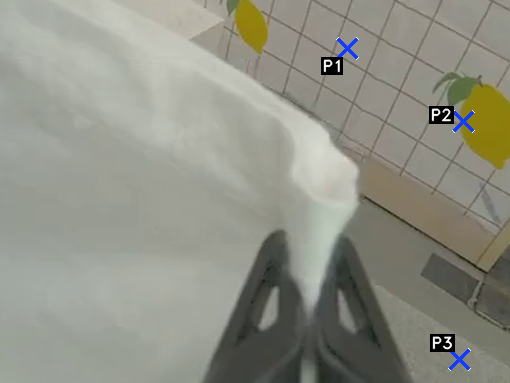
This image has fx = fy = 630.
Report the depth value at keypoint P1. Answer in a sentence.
The range from the camera to keypoint P1 is 77.6cm.
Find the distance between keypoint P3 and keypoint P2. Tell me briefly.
Straight-line distance, keypoint P3 to keypoint P2: 49.0cm.
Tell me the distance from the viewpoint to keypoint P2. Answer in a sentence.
The camera sees keypoint P2 at a depth of 73.9cm.
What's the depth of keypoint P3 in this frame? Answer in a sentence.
The range from the camera to keypoint P3 is 30.1cm.
